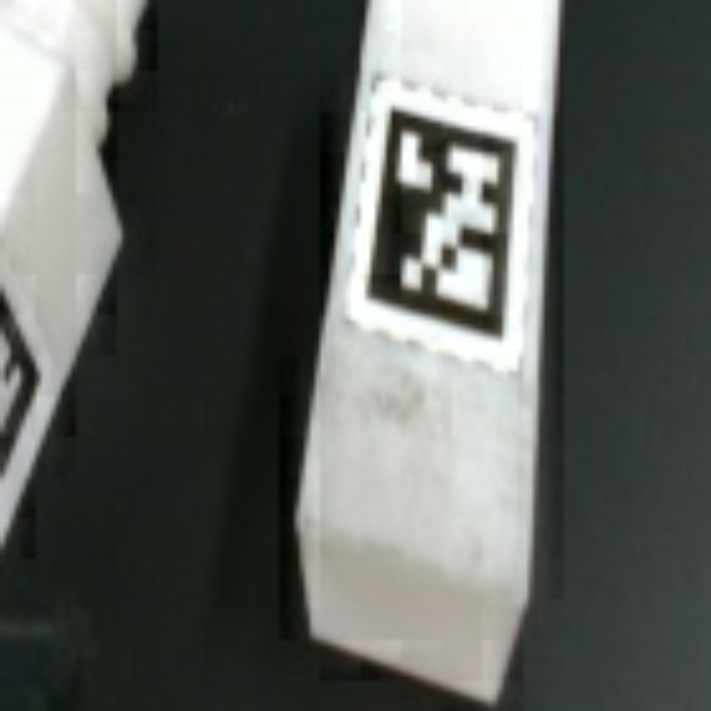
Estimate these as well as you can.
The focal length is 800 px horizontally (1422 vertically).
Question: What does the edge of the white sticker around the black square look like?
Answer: The sticker's white border has small dark dashes along its edge.

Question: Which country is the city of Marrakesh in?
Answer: Marrakesh is in Morocco.

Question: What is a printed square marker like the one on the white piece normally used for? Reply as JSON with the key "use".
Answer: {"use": "letting a camera identify an object and track its position"}

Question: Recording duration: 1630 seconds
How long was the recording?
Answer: The recording lasted 1630 seconds.

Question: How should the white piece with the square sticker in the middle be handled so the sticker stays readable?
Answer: Hold it by its sides and avoid rubbing, covering or peeling the sticker.

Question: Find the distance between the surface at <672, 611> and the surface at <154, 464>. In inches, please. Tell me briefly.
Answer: 3 in or so.

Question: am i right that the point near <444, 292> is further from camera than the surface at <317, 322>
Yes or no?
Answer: No

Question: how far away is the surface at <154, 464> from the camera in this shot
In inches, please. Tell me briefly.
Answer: About 6 in from the camera.

